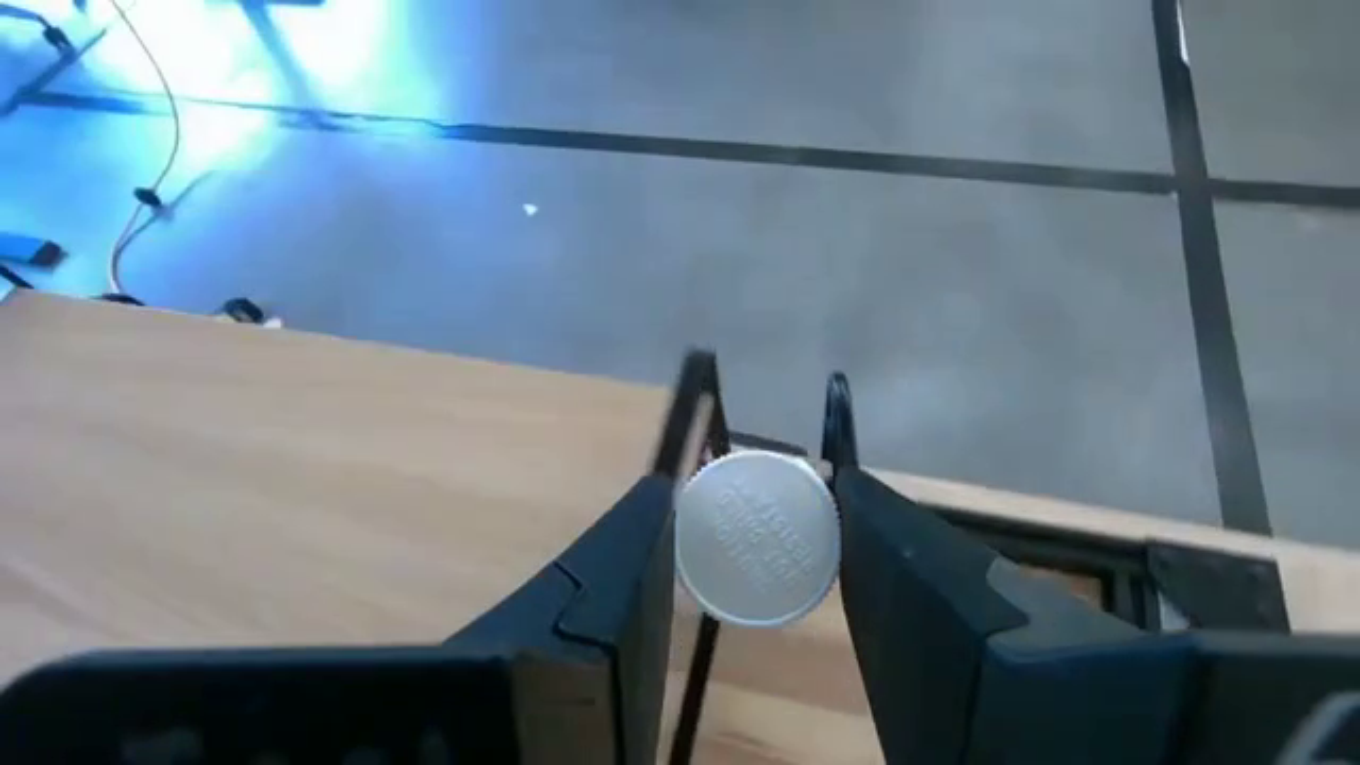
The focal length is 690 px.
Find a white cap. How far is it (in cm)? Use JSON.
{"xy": [757, 523], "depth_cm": 10.4}
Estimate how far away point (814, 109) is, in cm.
193.8
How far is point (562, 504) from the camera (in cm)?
27.5
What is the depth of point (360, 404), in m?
0.320
